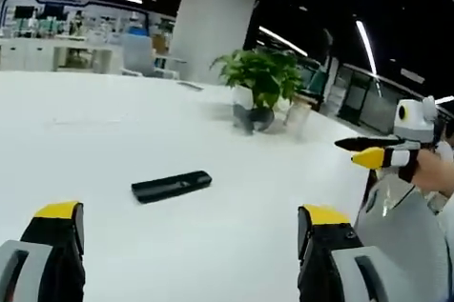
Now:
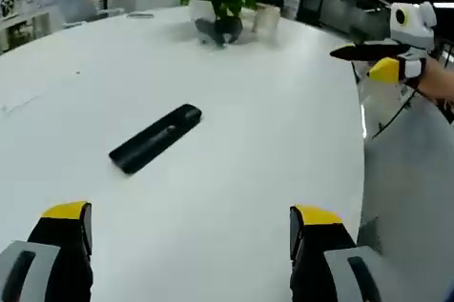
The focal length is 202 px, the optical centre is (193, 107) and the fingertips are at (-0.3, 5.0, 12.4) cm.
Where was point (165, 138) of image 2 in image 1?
[178, 189]
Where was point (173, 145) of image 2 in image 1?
[182, 195]
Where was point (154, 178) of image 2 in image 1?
[160, 215]
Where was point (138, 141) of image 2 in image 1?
[156, 184]
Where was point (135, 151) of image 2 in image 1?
[151, 190]
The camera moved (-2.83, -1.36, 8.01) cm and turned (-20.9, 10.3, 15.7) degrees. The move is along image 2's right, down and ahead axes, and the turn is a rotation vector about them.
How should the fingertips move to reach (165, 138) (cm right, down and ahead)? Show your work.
In image 1: (178, 189)
Lens distortion: too large to triangulate
Depth by eye ≈ 27.1 cm
Right of the camera = (x - centre x) * depth / focal length = (165 - 193) * 27.1 / 202 = -3.8 cm
Down from the camera = (y - centre y) * depth / focal length = (138 - 107) * 27.1 / 202 = 4.2 cm
Offset = (right, down, depth) - fingertips = (-3.8, 4.2, 27.1) - (-0.3, 5.0, 12.4) = (-3.5, -0.8, 14.7) cm
Between the fingers? no
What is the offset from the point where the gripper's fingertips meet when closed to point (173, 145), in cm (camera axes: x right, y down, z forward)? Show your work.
In image 1: (182, 195)
Lens distortion: too large to triangulate
Depth by eye ≈ 26.8 cm
Right of the camera ≈ -2.8 cm
Down from the camera ≈ 5.2 cm
Offset = (right, down, depth) - fingertips = (-2.8, 5.2, 26.8) - (-0.3, 5.0, 12.4) = (-2.5, 0.2, 14.4) cm
Between the fingers? no
